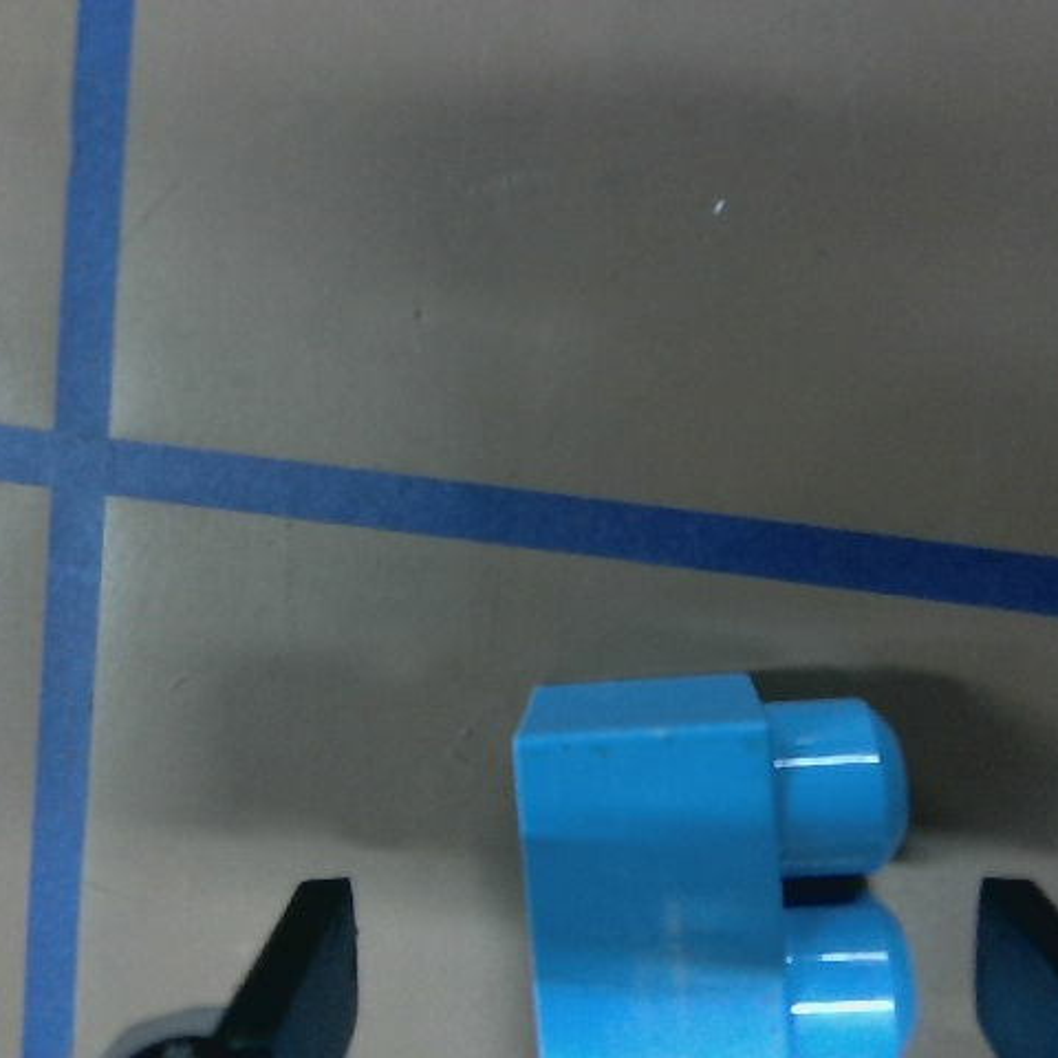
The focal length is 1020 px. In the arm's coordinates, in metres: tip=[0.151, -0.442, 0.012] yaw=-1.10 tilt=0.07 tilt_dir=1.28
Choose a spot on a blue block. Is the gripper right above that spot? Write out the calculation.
Blue block: pixel (673, 794)
Going straight down, the gripper lands at: (673, 899)
Gap right in the picture ≈ 0.000 m
Gap up in the picture ≈ 0.020 m
Picture right, in the arm's axes = (cos(yaw), sin(yaw)) = (cos(-1.10), sin(-1.10)) = (0.454, -0.891)
Picture up, in the arm's axes = (-sin(yaw), cos(yaw)) = (0.891, 0.454)
Move = gap right × picture right + gap up × picture up = 0.000 × (0.454, -0.891) + 0.020 × (0.891, 0.454) = (0.018, 0.009) m
New position = tip + move = (0.151, -0.442) + (0.018, 0.009) = (0.169, -0.433) m
Distance to move = √(0.018² + 0.009²) = 0.02012 m
Lined up (within 0.02 m)? 0.02012 ≥ 0.02, so no
